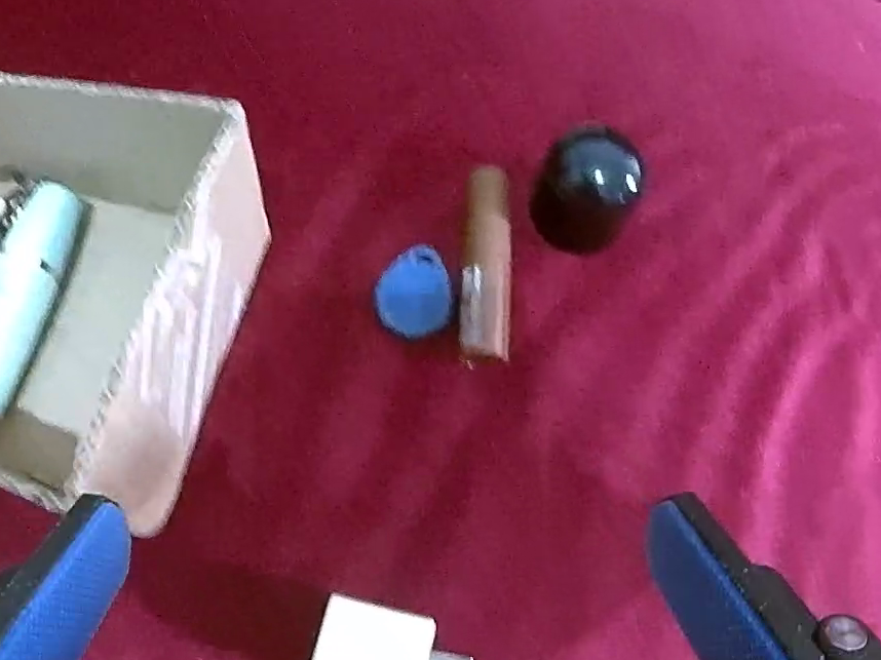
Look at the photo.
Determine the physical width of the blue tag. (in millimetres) about 28 mm
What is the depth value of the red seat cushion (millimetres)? about 226 mm
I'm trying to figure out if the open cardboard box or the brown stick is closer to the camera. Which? the open cardboard box
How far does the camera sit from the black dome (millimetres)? about 207 mm
